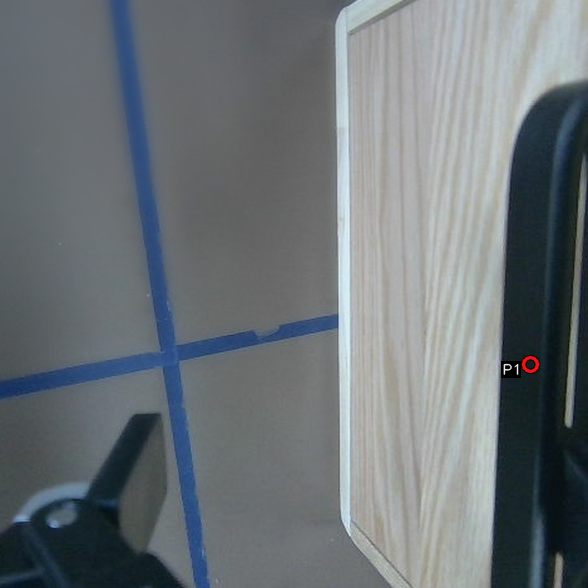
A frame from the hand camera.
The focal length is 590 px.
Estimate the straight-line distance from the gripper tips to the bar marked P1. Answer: Distance is 56 millimetres.
